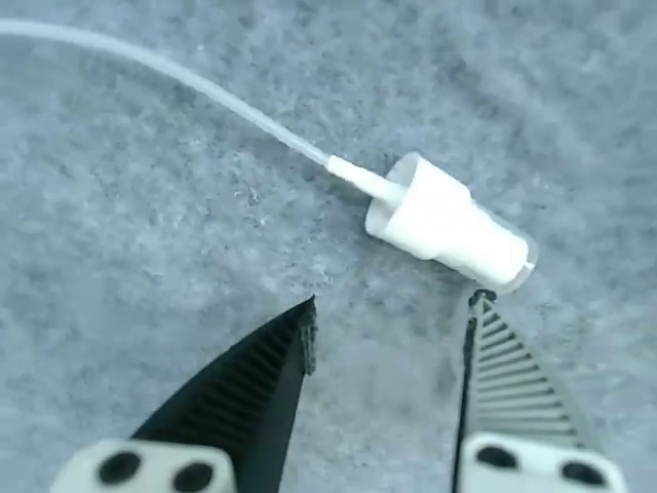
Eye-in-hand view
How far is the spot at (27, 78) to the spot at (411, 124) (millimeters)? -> Estimated: 98 mm.
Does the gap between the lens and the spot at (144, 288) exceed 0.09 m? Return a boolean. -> true
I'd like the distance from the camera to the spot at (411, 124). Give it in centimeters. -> Roughly 11.7 cm.
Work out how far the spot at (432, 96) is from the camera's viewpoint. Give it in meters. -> It's 0.113 m away.
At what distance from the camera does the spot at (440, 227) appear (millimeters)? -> About 116 mm.
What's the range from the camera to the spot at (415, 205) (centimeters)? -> 11.3 cm from the camera.
